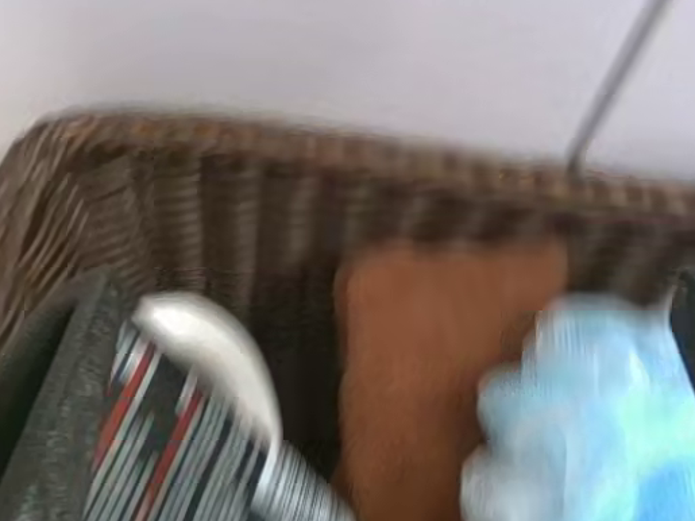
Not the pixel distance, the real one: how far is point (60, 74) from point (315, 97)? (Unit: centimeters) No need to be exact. 9 cm.
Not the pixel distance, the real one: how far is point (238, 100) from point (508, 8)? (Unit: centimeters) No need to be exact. 10 cm.
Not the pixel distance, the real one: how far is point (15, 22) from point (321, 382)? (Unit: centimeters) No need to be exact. 18 cm.
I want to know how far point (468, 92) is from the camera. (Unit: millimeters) 294 mm.
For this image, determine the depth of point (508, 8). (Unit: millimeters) 266 mm.
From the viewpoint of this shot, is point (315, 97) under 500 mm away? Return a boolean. True
